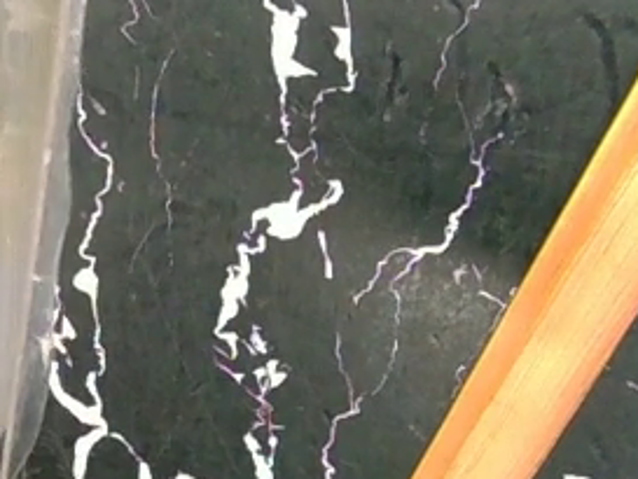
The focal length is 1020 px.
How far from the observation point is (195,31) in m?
0.237

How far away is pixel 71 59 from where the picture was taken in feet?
0.806

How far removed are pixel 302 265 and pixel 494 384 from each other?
5.0 cm

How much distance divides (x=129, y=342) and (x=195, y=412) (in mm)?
25

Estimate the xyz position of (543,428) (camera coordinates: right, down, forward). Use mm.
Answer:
(47, 42, 239)

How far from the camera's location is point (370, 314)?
0.799 feet

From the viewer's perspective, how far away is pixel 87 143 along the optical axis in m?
0.251

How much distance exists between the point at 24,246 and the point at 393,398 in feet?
0.335

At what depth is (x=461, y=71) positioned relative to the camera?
226 mm

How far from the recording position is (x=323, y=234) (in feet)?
0.792

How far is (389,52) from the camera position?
0.748 feet

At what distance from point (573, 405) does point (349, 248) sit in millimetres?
58

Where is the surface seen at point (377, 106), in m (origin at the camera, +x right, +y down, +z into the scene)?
(0.011, -0.028, 0.231)

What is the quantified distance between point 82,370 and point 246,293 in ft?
0.174

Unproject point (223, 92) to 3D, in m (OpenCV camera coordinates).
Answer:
(-0.023, -0.034, 0.239)

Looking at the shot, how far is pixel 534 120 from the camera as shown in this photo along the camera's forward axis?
0.737 feet

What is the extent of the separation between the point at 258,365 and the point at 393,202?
53mm

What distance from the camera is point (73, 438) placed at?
274 mm
